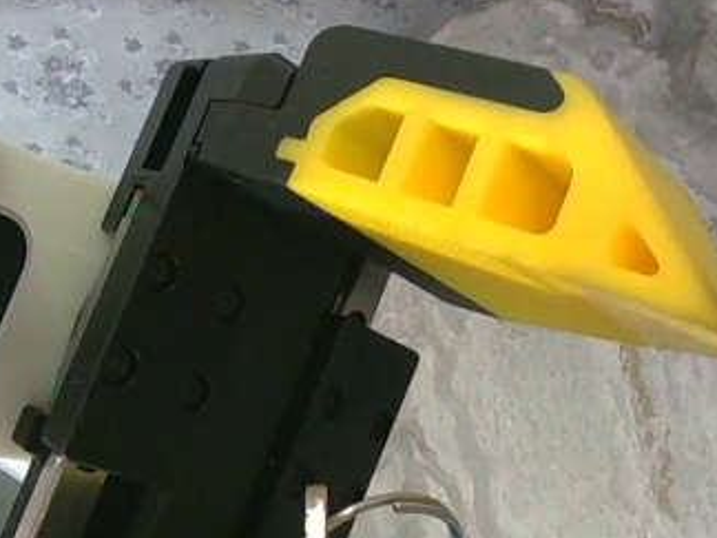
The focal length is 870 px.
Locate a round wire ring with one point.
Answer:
(399,516)

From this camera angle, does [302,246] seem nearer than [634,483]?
Yes

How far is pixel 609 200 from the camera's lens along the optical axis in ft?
0.348

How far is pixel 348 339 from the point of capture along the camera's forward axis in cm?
16.5

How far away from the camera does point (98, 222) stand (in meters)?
0.150

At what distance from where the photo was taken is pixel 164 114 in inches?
5.91

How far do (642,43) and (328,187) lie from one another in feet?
1.643

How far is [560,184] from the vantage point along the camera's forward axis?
0.379 ft

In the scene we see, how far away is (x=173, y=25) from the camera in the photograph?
672 mm

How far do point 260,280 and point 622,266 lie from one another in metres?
0.067

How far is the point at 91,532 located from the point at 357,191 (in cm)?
7.7

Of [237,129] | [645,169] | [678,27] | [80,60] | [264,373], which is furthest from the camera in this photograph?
[80,60]

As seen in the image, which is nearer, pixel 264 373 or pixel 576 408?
pixel 264 373

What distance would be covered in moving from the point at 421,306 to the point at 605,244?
1.501 feet

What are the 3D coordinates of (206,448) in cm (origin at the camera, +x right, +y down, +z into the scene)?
(-2.7, 3.2, 15.0)

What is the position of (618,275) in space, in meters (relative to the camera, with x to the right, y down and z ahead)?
(0.030, 0.001, 0.103)

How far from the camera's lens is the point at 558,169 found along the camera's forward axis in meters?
0.113

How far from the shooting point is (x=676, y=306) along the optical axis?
100 mm
